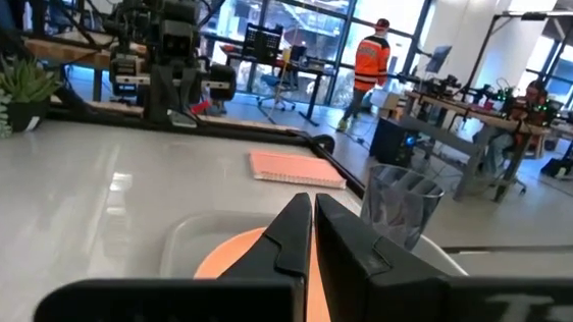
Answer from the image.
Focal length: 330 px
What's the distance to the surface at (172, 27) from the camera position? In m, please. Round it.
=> 0.49 metres.
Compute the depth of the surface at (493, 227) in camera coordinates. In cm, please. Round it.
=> 285 centimetres.
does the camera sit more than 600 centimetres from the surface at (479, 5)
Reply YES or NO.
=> NO.
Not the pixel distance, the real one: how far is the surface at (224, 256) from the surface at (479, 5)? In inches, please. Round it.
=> 214 inches.
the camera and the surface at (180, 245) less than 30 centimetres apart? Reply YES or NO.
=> NO.
